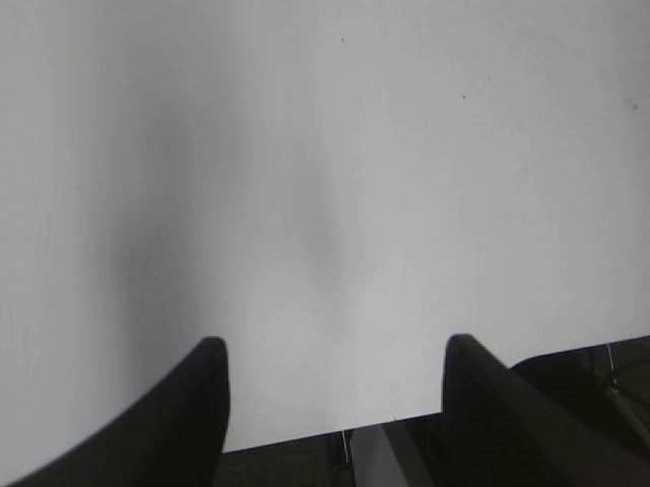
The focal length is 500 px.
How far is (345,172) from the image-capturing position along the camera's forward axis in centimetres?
31.4

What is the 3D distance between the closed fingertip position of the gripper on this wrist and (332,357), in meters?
0.201

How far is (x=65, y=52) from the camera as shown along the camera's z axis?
30.6 cm

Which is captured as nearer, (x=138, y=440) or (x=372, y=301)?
(x=138, y=440)

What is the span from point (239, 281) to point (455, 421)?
8.57 inches

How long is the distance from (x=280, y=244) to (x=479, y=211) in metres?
0.128

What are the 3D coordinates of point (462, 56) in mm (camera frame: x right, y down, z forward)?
(86, -107, 315)

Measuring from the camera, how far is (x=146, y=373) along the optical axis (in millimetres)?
311

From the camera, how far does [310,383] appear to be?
0.315 meters

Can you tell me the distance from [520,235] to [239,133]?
18.9cm

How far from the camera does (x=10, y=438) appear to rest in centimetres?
30.9

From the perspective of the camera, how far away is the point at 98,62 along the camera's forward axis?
307 mm

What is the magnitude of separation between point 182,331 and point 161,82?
0.154m

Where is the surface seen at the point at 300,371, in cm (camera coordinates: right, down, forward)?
(-1.6, 9.1, 31.5)

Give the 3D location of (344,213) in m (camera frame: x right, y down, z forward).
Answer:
(0.012, -0.008, 0.314)

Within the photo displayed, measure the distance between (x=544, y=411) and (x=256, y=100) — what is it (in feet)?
0.864

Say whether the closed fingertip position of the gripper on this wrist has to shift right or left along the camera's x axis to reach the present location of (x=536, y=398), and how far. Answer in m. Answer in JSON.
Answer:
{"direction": "right", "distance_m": 0.035}

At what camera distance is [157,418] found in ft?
0.275

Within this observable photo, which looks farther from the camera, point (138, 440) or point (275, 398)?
point (275, 398)

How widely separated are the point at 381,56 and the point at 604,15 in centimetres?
14.4

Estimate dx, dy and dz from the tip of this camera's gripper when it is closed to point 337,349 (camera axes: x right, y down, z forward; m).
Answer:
(0.005, 0.042, 0.195)

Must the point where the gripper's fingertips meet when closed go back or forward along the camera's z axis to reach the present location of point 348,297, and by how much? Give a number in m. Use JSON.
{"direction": "forward", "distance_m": 0.195}

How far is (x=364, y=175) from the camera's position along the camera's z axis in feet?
1.030

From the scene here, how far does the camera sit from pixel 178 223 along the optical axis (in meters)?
0.310

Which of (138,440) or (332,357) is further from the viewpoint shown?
(332,357)
